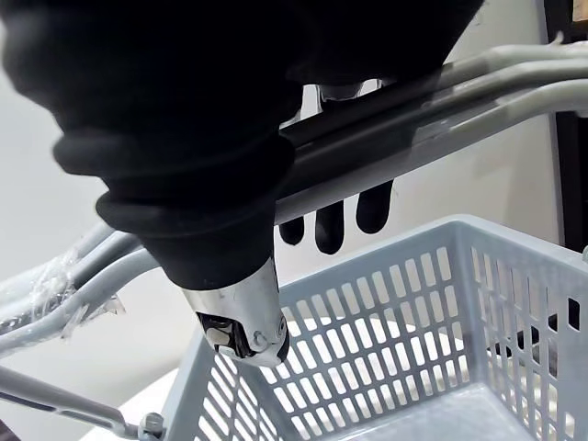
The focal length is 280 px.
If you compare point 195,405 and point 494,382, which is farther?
point 494,382

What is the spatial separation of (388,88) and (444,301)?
240 mm

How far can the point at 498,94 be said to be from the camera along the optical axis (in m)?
0.09

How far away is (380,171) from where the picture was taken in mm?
95

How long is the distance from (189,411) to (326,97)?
0.22m

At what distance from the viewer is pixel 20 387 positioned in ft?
0.43

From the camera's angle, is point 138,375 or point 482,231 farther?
point 138,375

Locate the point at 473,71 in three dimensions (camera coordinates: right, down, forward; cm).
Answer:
(6.1, -5.2, 9.0)

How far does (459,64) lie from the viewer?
0.298 ft

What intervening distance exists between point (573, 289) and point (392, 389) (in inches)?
7.55

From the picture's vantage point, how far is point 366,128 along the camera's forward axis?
0.09 m

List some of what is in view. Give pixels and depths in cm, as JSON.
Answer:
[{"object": "bars", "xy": [502, 112], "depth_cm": 9.0}]

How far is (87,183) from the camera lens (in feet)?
1.48

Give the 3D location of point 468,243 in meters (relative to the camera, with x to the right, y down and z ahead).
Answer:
(0.175, 0.012, 0.267)

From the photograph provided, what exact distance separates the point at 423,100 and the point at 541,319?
7.70 inches

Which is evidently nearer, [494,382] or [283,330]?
[283,330]

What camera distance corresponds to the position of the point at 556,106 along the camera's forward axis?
8.9cm

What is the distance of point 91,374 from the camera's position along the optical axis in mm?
514
